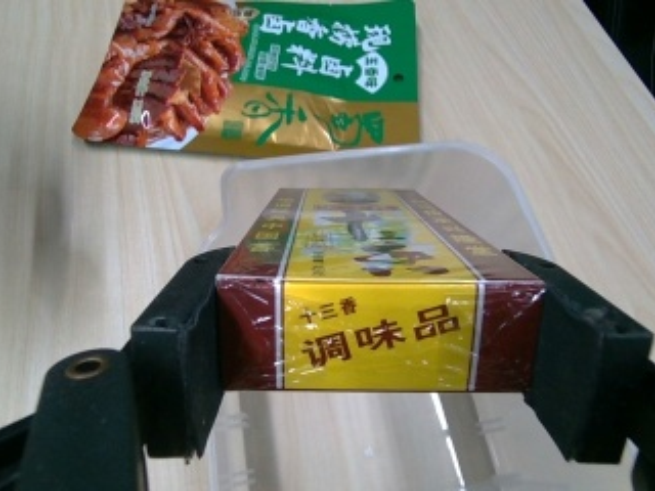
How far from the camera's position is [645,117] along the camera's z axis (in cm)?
34.8

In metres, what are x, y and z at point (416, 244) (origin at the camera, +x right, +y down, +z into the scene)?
(0.019, 0.000, 0.097)

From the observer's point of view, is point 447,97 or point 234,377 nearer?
point 234,377

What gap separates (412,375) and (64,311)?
0.750 feet

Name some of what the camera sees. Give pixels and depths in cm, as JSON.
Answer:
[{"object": "seasoning box", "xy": [379, 293], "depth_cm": 7.4}]

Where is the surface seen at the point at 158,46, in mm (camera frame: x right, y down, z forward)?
(-123, -145, 321)

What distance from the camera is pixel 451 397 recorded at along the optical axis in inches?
9.40

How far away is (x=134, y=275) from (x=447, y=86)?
0.263 m

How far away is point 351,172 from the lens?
0.202 meters

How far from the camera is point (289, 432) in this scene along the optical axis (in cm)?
22.5

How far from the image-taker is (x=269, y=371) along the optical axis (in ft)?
0.257

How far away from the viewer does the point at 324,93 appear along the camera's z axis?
31.9 cm

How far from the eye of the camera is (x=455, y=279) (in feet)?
0.251

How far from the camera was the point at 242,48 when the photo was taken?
0.326 meters

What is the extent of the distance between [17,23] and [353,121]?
0.269 meters

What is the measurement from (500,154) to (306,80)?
149 mm

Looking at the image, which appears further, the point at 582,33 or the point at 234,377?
the point at 582,33

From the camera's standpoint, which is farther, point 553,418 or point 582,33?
point 582,33
